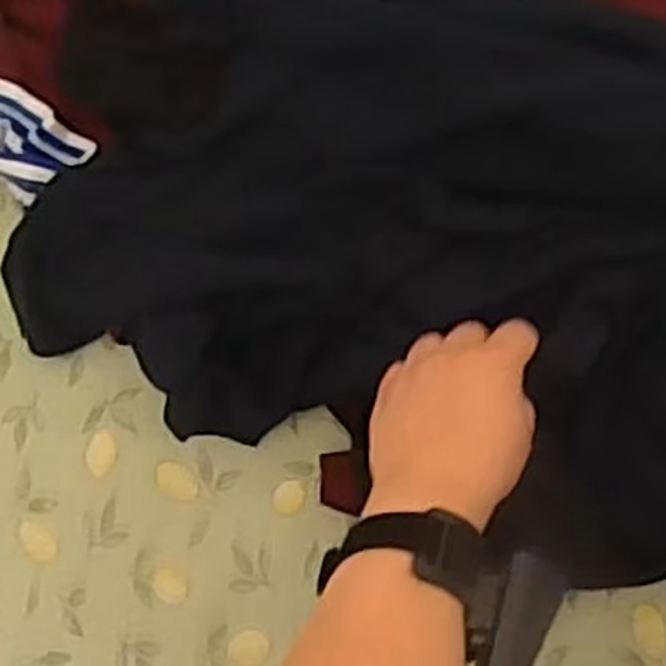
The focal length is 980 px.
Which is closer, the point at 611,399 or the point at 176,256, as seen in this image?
the point at 611,399

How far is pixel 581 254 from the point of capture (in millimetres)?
513

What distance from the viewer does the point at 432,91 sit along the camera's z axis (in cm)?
52.6

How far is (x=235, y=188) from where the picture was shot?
0.56 meters

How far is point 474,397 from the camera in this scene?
0.46 metres

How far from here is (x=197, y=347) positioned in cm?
57.8

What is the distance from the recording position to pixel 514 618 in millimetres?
421

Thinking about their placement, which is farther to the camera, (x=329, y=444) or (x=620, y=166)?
(x=329, y=444)

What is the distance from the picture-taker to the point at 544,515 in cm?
50.5

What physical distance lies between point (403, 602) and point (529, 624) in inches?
2.90

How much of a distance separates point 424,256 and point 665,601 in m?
0.24

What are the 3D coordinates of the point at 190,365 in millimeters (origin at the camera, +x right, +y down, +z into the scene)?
(-80, 19, 583)

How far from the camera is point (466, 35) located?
0.52 meters

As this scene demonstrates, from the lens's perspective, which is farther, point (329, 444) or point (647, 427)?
point (329, 444)

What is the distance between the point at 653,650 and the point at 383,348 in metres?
0.24

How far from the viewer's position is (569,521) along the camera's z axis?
50.6 cm

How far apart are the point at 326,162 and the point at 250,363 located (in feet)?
0.41

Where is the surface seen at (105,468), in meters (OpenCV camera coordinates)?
(-0.141, 0.085, 0.642)

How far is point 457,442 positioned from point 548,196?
0.15 m

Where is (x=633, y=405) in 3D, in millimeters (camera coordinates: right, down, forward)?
(159, 38, 502)

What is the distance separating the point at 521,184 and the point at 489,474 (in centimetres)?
16.3
